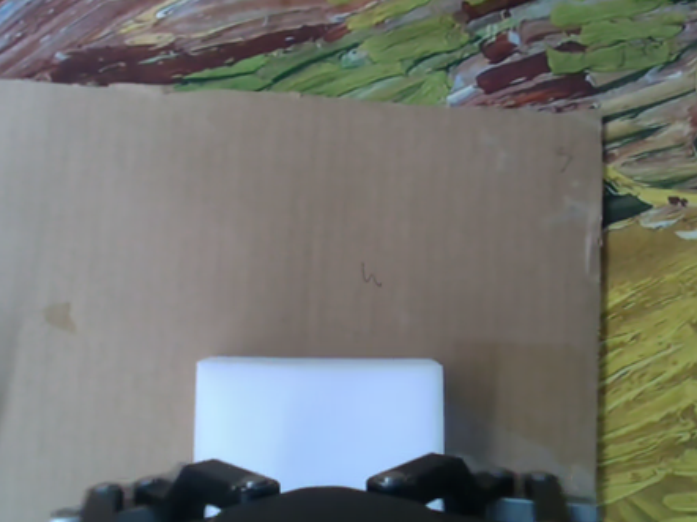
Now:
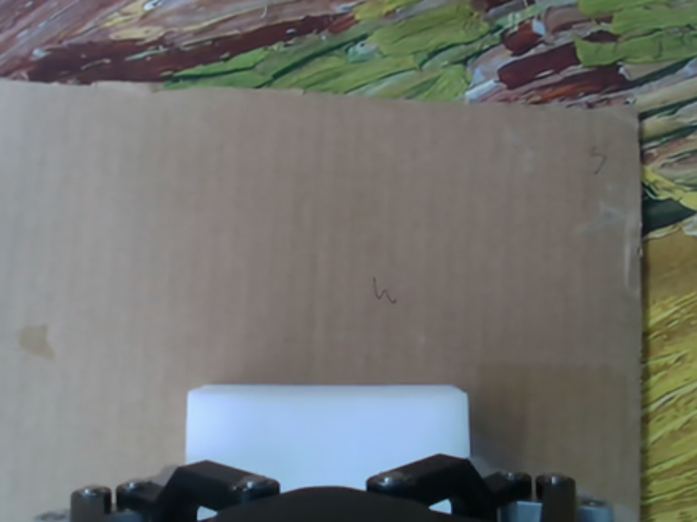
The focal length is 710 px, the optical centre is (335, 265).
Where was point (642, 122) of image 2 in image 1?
[605, 125]
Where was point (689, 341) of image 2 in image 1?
[644, 321]
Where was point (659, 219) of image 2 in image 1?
[619, 213]
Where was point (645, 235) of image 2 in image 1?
[605, 227]
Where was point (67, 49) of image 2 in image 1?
[85, 53]
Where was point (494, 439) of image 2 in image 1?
[467, 407]
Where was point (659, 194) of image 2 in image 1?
[619, 190]
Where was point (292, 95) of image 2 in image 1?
[290, 98]
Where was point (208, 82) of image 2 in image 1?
[215, 85]
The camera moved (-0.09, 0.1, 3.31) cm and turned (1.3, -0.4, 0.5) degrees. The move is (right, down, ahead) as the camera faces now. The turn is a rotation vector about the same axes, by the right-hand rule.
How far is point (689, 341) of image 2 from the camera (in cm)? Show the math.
Match in image 1: (644, 321)
Lens distortion: small
Without the rotation = (644, 321) rotated by (-1.3, 0.4, -0.5) degrees = (651, 335)
Parallax in x = 651 - 689 = -38 px
Pixels from centre = 651 - 335 = 316 px
Depth = (focal length * move right - pixels from centre * move ahead) / parallax = (710 * (-0.09) - 316 * 3.31) / (-38) = (-63.9 - 1045.96) / (-38) = -1109.86 / (-38) = 29.2 cm
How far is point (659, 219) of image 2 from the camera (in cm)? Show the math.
Match in image 1: (619, 213)
Lens distortion: small
Without the rotation = (619, 213) rotated by (-1.3, 0.4, -0.5) degrees = (624, 227)
Parallax in x = 624 - 659 = -35 px
Pixels from centre = 624 - 335 = 289 px
Depth = (focal length * move right - pixels from centre * move ahead) / parallax = (710 * (-0.09) - 289 * 3.31) / (-35) = (-63.9 - 956.59) / (-35) = -1020.49 / (-35) = 29.2 cm
